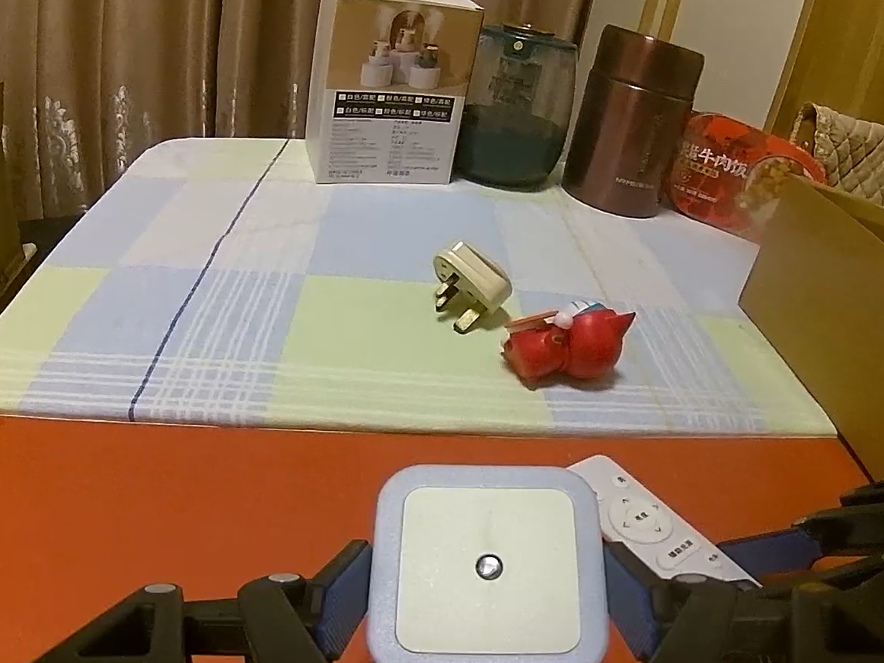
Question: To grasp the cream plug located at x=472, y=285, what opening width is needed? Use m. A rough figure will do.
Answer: approximately 0.05 m

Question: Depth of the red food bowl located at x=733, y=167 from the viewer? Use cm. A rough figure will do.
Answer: approximately 56 cm

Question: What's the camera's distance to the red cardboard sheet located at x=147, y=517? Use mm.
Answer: approximately 209 mm

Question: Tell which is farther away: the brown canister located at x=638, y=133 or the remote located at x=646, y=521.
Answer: the brown canister

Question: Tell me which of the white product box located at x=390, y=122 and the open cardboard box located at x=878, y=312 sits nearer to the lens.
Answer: the open cardboard box

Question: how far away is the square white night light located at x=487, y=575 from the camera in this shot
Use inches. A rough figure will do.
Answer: approximately 6 in

